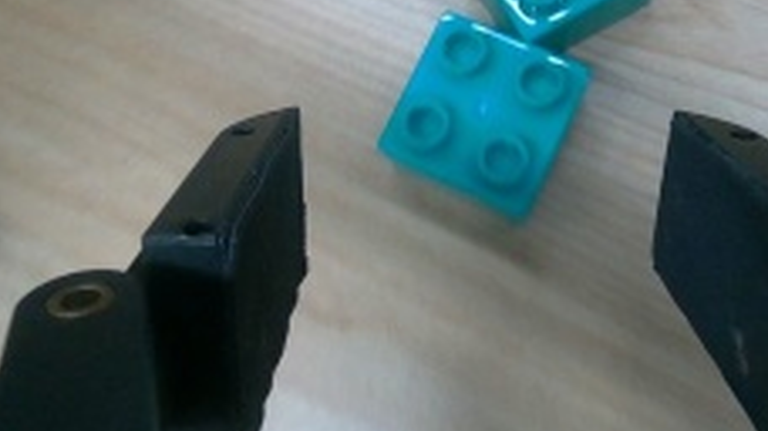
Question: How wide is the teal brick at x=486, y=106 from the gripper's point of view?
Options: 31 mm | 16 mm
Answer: 31 mm

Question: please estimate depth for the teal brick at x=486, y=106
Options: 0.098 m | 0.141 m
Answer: 0.141 m

